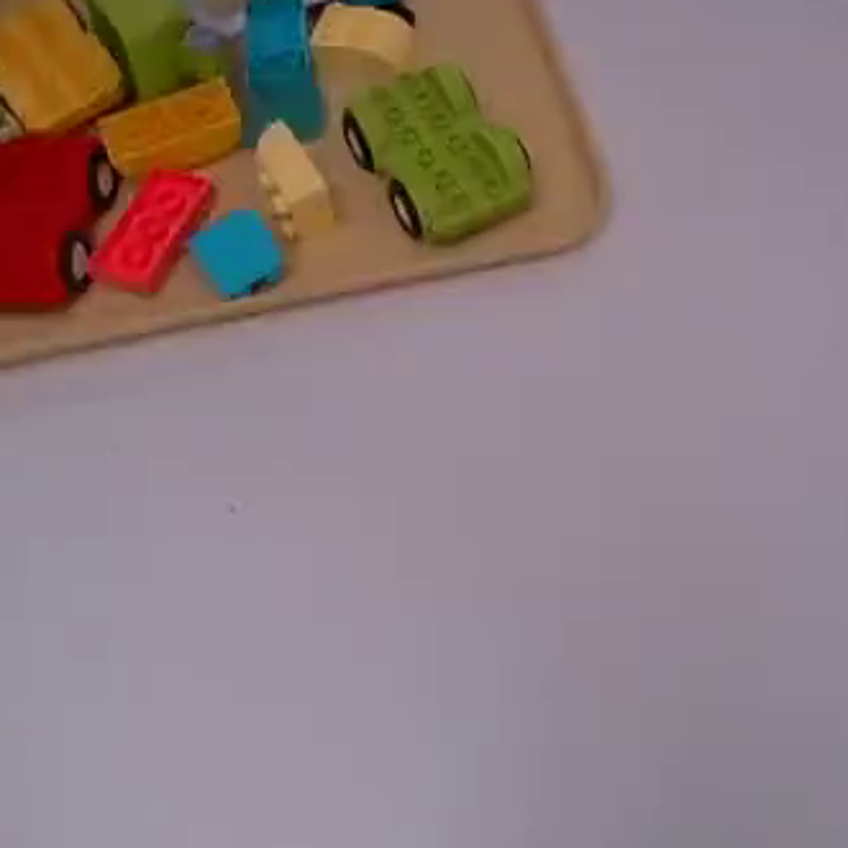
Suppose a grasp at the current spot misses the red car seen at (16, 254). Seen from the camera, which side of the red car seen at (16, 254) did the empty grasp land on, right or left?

right

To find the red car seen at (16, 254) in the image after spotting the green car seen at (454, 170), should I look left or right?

left

